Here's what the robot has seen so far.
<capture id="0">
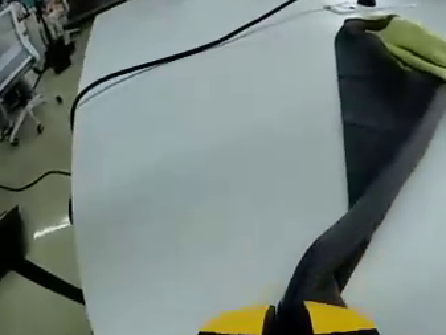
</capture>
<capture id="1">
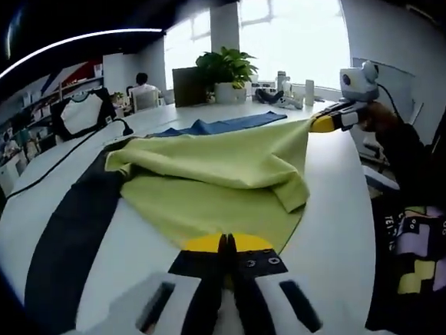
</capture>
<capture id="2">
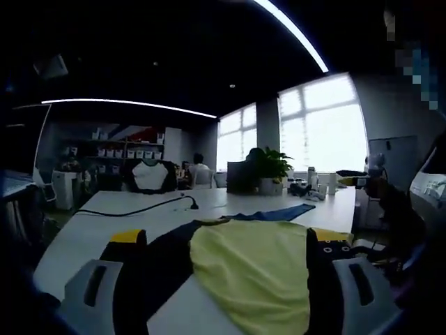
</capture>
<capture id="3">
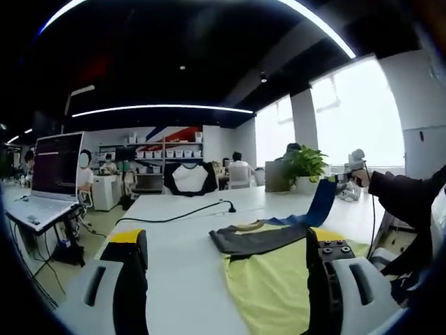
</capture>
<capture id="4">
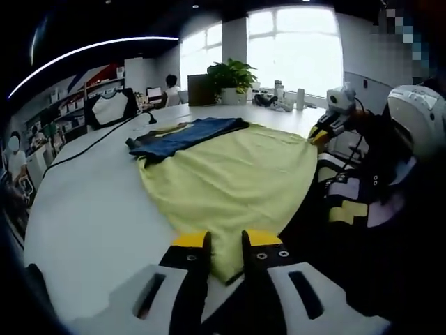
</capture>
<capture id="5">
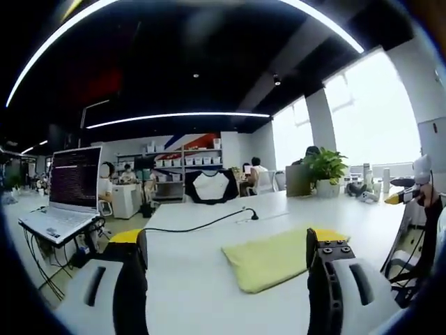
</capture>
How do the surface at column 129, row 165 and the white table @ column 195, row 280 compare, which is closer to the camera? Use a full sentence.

Checking the surface at column 129, row 165 against the white table @ column 195, row 280, the one with less depth is the white table @ column 195, row 280.

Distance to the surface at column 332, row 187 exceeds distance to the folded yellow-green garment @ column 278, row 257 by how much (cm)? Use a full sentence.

The difference in camera distance, the surface at column 332, row 187 minus the folded yellow-green garment @ column 278, row 257, is 54.7 cm.

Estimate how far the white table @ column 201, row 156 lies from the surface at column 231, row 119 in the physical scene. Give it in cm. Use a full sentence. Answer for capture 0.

The actual distance between the surface at column 231, row 119 and the white table @ column 201, row 156 is close to 4.9 cm.

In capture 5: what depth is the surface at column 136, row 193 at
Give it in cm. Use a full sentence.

The depth of the surface at column 136, row 193 is 338.0 cm.

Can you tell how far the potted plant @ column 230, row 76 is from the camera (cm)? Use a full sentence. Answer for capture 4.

The distance from the camera to the potted plant @ column 230, row 76 is 89.9 cm.

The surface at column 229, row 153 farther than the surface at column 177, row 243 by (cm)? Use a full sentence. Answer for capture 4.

Depth-wise, the surface at column 229, row 153 exceeds the surface at column 177, row 243 by 18.4 cm.

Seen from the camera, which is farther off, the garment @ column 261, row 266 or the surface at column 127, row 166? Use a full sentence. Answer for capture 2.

Looking at the garment @ column 261, row 266 and the surface at column 127, row 166, the one further back is the surface at column 127, row 166.

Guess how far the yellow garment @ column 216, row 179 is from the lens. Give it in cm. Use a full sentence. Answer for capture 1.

Measured from the camera, the yellow garment @ column 216, row 179 is 18.2 cm away.

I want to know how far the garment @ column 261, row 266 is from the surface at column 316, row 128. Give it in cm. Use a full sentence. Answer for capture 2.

The vector from the garment @ column 261, row 266 to the surface at column 316, row 128 has a length of 268.5 cm.

